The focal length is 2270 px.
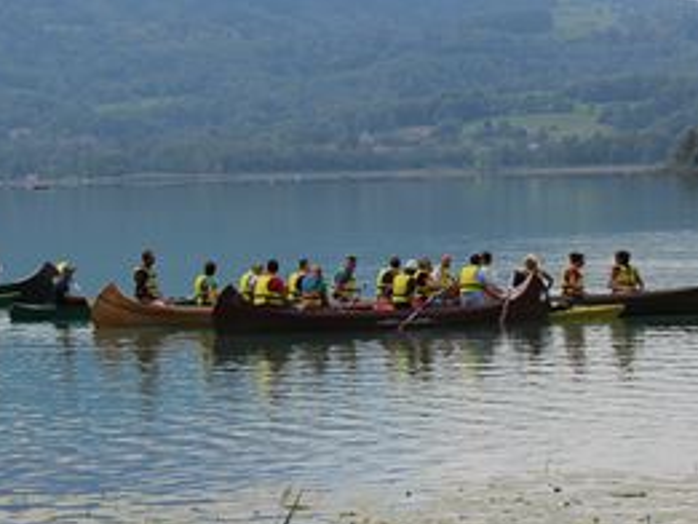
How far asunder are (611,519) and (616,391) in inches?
599

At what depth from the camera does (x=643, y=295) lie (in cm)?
5608

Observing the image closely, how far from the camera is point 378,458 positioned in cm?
3354

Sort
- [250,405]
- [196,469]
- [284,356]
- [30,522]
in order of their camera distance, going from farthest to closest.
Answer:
[284,356] → [250,405] → [196,469] → [30,522]

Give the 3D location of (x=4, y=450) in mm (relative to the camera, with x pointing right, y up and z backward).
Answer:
(-5474, -2997, -35903)

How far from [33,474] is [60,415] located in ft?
25.5

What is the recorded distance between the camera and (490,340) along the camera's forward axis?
52.1 meters

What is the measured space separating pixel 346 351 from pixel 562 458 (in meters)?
17.7

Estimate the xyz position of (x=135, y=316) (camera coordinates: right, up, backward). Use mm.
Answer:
(-5317, -1367, -56355)

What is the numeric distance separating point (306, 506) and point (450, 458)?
16.7 feet

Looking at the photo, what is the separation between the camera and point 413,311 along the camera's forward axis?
52979 millimetres

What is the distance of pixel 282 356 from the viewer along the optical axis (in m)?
49.6

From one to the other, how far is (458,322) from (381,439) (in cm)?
1817

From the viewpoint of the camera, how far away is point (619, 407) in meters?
39.4

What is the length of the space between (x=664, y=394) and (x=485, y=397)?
3237 mm

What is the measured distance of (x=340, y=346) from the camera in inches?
2030

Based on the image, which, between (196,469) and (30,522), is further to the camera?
(196,469)

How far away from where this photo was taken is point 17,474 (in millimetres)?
32874

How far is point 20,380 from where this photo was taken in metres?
47.2

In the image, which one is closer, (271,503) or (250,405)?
(271,503)

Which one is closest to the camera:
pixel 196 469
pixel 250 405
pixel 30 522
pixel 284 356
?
pixel 30 522

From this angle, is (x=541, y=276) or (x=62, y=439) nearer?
(x=62, y=439)

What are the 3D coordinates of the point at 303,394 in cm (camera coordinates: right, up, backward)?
(-85, -248, -4260)
